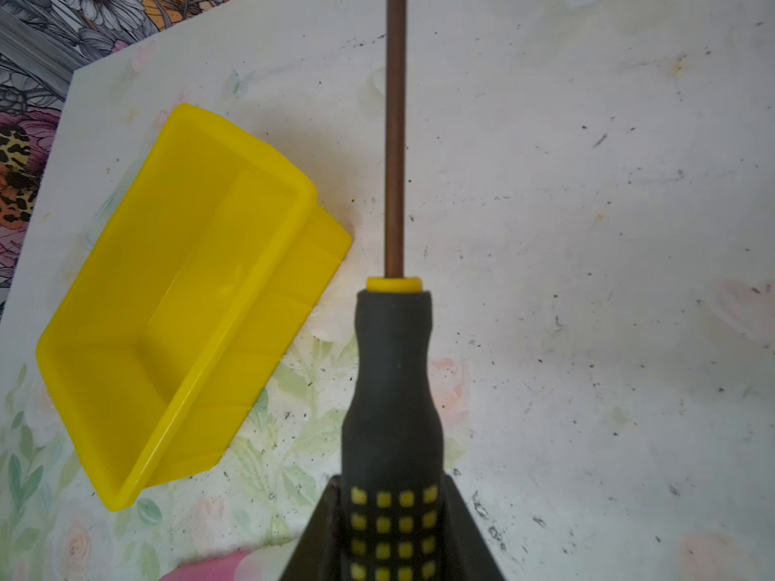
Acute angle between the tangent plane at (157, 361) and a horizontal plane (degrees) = 2°
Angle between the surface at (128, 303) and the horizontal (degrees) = 81°
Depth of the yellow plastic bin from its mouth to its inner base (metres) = 0.07m
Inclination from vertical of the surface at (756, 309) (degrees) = 88°
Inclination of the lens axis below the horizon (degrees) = 63°
